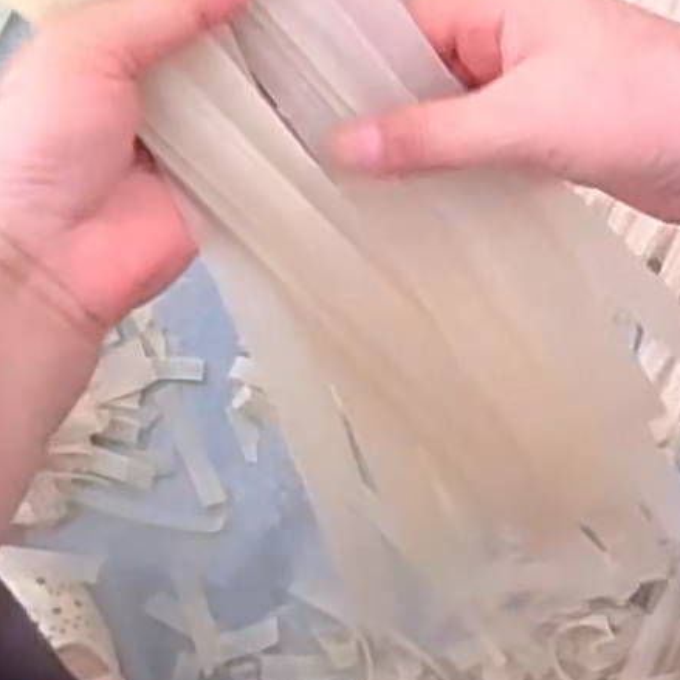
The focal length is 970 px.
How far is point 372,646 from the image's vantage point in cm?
67.3

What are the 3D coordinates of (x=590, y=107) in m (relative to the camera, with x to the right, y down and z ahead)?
(0.067, -0.062, 0.253)

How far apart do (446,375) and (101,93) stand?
0.467 feet

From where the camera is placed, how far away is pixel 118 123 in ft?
0.859

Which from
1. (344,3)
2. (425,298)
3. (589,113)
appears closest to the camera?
(589,113)

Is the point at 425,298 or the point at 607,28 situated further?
the point at 425,298

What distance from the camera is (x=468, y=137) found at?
268 millimetres

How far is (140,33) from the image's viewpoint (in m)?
0.254

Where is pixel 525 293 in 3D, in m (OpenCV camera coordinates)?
(0.062, -0.016, 0.321)

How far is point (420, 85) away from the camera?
293 mm

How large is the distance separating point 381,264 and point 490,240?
37mm

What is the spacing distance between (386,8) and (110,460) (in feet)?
1.615

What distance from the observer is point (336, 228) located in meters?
0.304

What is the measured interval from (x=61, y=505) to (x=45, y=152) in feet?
1.601

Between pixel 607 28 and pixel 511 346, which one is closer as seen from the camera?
pixel 607 28

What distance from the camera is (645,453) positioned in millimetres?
703

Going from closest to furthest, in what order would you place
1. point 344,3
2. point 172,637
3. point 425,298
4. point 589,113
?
1. point 589,113
2. point 344,3
3. point 425,298
4. point 172,637

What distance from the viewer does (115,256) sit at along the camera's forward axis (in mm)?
271

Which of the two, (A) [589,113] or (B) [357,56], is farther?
(B) [357,56]

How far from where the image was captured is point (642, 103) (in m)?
0.250

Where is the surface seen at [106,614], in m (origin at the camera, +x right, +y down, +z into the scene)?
(-0.158, 0.185, 0.677)

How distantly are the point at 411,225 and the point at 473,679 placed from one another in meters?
0.446

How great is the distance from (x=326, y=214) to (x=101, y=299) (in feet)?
0.242
